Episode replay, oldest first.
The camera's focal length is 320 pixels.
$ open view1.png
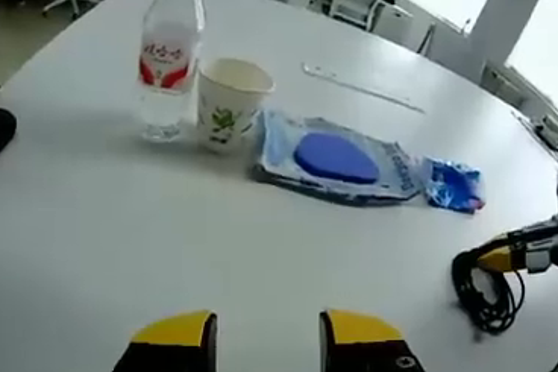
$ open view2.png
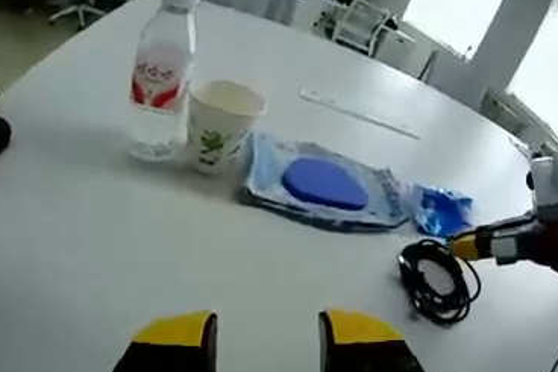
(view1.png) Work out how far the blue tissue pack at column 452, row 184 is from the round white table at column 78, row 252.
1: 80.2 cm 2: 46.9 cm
2
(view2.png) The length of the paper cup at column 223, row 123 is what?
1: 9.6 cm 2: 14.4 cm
1
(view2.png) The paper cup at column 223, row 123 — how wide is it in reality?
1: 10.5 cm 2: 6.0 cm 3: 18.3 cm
2
